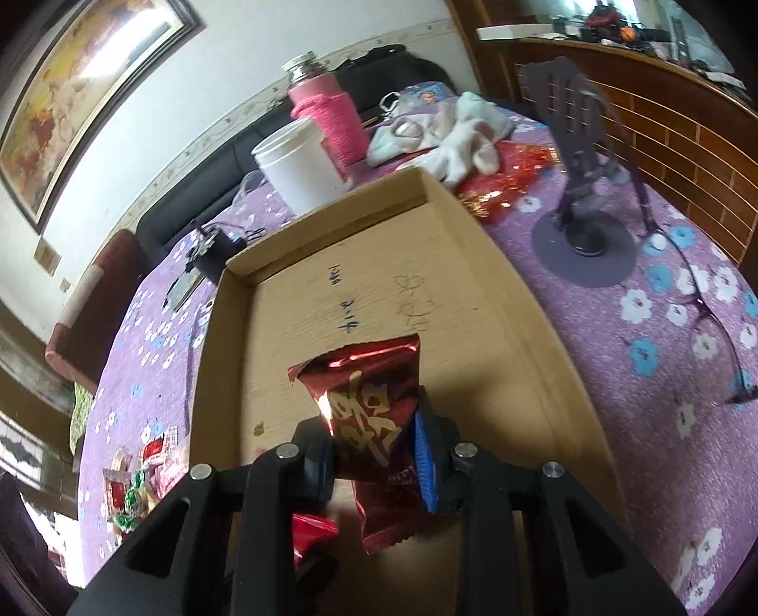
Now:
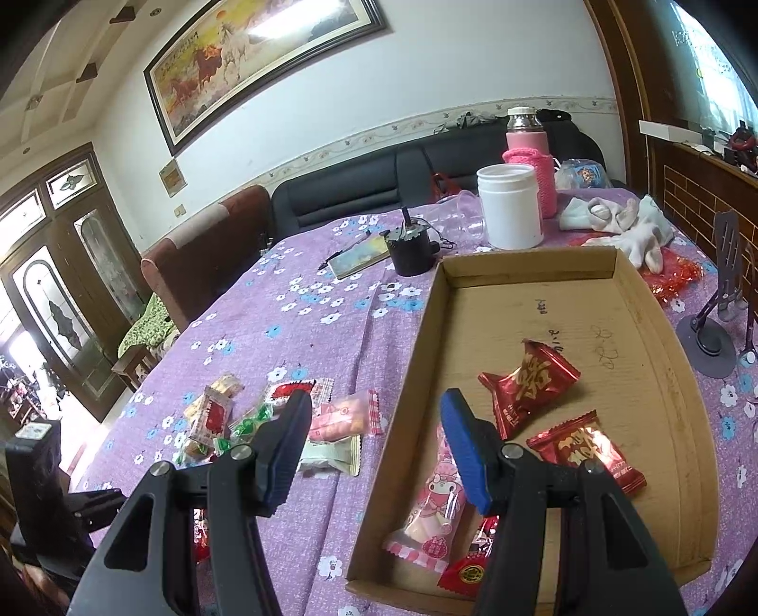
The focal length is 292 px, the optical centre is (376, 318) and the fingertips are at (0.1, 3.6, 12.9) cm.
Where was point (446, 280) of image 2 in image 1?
[241, 282]
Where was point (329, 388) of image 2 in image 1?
[175, 436]
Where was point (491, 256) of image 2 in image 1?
[272, 238]
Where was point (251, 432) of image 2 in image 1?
[135, 501]
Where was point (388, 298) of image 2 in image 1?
[205, 320]
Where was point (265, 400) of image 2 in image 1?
[140, 465]
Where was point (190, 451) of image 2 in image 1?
[116, 531]
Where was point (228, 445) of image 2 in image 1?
[126, 519]
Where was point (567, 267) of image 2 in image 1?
[362, 212]
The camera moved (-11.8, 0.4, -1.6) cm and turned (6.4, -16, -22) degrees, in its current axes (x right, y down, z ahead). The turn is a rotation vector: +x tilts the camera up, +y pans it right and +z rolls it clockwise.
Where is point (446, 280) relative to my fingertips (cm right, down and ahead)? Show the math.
Same point in image 1: (241, 282)
Lens distortion: too large to triangulate
Depth ≈ 31.6 cm
Right of the camera ≈ 7.8 cm
Down from the camera ≈ -4.2 cm
From the fingertips = (right, down, depth) - fingertips = (7.8, -4.2, 31.6) - (0.1, 3.6, 12.9) = (7.7, -7.8, 18.7) cm
Is that point where the fingertips would close? no
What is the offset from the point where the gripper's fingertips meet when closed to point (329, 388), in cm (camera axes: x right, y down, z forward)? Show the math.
Same point in image 1: (175, 436)
Lens distortion: too large to triangulate
Depth ≈ 27.1 cm
Right of the camera ≈ -4.5 cm
Down from the camera ≈ 6.7 cm
From the fingertips = (right, down, depth) - fingertips = (-4.5, 6.7, 27.1) - (0.1, 3.6, 12.9) = (-4.6, 3.1, 14.2) cm
Is that point where the fingertips would close? no
